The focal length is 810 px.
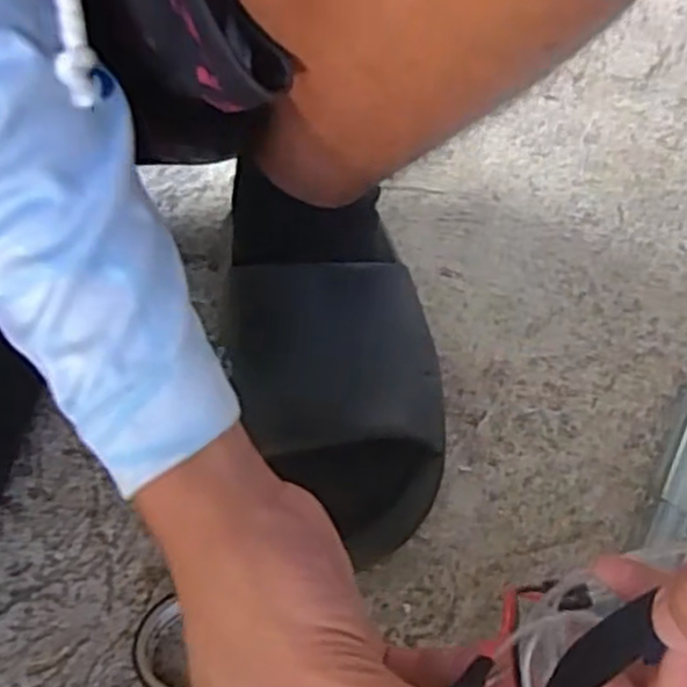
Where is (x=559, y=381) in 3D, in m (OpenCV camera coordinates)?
(0.122, 0.022, 0.456)

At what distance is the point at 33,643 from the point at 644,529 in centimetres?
28.2

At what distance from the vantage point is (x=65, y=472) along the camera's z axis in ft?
1.373

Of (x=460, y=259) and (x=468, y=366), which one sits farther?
(x=460, y=259)

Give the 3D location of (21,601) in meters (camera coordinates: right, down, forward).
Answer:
(-0.151, 0.121, 0.376)

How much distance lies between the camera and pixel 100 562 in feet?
1.272

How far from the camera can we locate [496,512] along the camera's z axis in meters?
0.402

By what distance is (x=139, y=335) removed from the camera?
0.814 ft

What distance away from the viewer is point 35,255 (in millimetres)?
241

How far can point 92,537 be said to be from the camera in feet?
1.299

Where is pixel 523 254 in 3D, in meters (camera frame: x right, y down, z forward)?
(0.115, -0.055, 0.520)

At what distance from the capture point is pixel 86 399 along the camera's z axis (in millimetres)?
242

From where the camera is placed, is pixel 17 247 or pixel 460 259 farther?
pixel 460 259

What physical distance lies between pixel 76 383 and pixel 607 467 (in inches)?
11.05

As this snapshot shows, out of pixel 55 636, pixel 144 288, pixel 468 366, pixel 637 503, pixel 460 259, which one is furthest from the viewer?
pixel 460 259

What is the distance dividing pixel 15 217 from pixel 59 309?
29 mm

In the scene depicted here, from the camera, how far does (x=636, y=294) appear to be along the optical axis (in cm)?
49.7

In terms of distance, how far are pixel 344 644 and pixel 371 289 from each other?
22.9 cm

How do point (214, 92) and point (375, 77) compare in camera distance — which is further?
point (214, 92)

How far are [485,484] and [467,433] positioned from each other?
3.3cm

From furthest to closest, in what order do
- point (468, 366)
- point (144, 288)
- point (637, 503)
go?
point (468, 366) > point (637, 503) > point (144, 288)

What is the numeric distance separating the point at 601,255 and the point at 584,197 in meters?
0.055

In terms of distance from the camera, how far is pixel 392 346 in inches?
16.06
